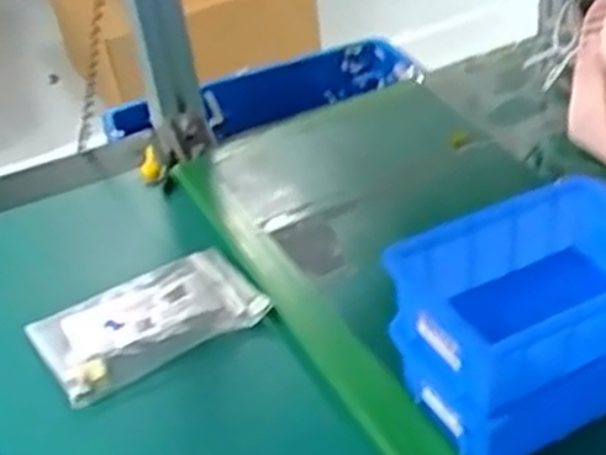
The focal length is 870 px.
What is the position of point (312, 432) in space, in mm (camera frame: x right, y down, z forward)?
(7, 141, 595)

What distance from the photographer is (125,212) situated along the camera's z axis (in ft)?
2.36

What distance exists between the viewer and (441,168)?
2.283 feet

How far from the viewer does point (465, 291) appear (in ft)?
1.64

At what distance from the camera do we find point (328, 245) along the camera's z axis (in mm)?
632

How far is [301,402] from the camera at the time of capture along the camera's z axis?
1.935 feet

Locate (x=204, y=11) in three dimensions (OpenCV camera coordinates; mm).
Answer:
(-218, -480, 1954)

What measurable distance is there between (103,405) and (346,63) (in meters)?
0.80

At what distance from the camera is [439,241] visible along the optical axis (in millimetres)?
464

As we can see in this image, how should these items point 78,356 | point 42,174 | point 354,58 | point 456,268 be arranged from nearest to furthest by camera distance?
point 456,268, point 78,356, point 42,174, point 354,58

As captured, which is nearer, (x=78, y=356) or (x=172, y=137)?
(x=78, y=356)

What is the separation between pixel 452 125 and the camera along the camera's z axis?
2.348ft

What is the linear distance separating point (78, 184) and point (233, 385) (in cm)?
25.7

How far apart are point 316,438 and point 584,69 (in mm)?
331

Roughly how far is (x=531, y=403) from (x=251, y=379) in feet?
0.67

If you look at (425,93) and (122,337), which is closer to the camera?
(122,337)

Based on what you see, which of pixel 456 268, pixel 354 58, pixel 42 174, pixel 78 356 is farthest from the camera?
pixel 354 58

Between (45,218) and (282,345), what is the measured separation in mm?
240

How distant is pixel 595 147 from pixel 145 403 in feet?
1.23

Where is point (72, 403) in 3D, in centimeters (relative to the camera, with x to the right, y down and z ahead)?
(-14.3, 11.0, 54.6)

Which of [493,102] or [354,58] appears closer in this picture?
[493,102]

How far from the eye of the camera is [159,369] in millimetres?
563

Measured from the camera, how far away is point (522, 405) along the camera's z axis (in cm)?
43.6
